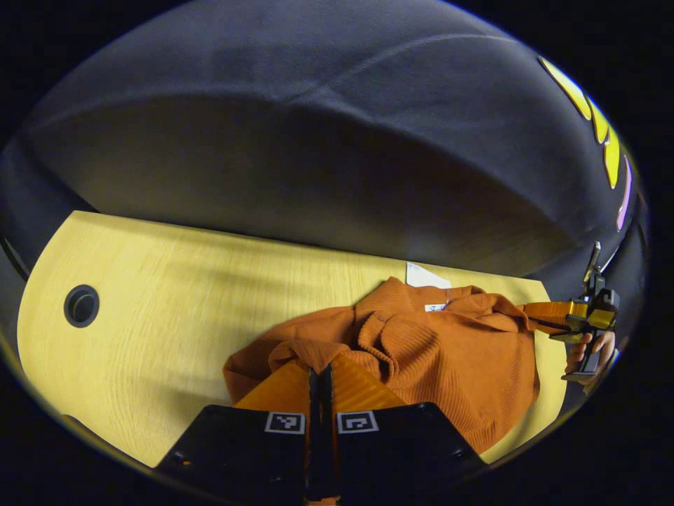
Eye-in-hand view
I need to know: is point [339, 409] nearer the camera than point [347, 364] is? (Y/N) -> Y.
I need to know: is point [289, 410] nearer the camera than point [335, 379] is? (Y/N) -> Y.
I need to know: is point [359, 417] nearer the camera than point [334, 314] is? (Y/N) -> Y.
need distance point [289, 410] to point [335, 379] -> 3.4 cm.
